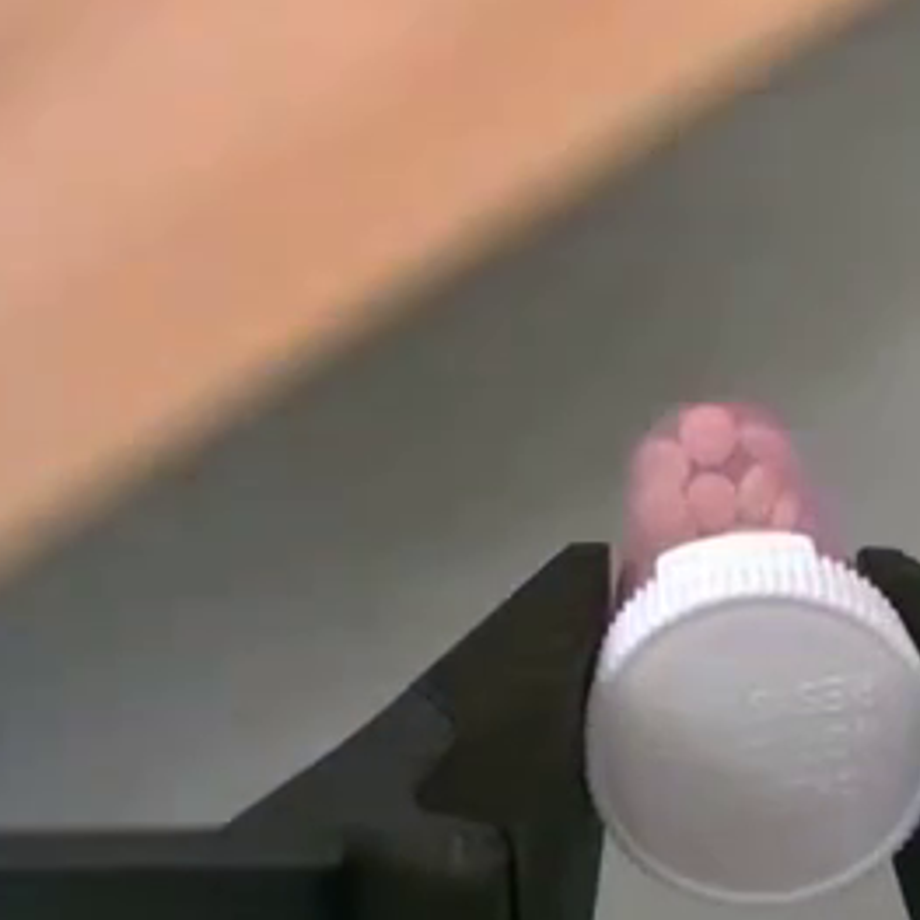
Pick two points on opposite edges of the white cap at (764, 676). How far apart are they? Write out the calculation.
Actual size ≈ 2.6 cm
Opposite edges: (764, 533), (764, 900)
Apparent size = 900 - 533 = 367 px
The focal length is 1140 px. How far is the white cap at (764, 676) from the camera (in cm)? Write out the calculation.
Distance = focal length · actual size / apparent size = 1140 · 2.6 / 367 = 8.1 cm
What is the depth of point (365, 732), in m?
0.069
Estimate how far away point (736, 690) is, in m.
0.080
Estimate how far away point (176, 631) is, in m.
0.230
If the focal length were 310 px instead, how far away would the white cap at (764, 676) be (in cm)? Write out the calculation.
Distance = focal length · actual size / apparent size = 310 · 2.6 / 367 = 2.2 cm
